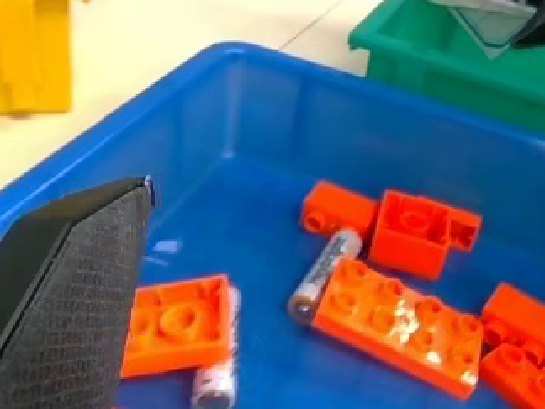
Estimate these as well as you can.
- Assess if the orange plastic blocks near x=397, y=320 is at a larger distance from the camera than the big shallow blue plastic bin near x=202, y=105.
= nope
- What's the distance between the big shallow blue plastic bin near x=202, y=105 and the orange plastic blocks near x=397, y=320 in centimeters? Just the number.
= 13.1
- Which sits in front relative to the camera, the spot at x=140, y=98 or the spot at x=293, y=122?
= spot at x=140, y=98
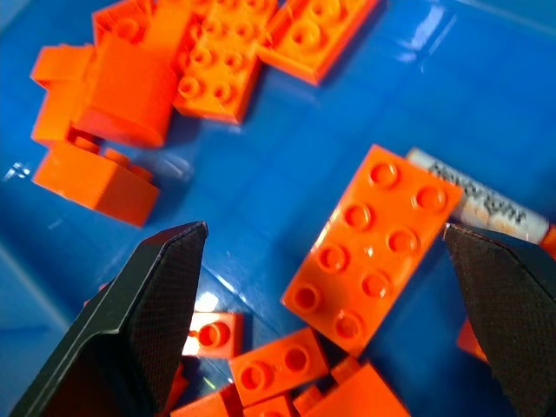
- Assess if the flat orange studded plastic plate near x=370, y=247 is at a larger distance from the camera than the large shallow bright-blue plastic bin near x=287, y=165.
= nope
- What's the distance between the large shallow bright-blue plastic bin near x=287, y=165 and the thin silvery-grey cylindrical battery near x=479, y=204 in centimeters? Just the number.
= 7.0
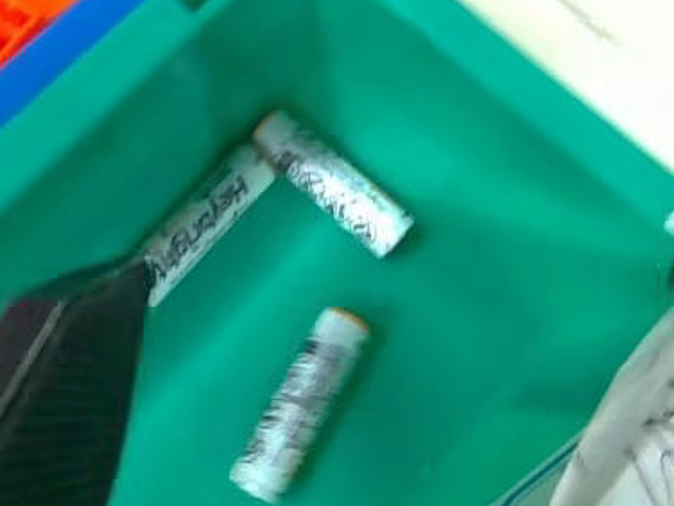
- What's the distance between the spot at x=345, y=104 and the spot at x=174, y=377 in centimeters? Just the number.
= 8.2
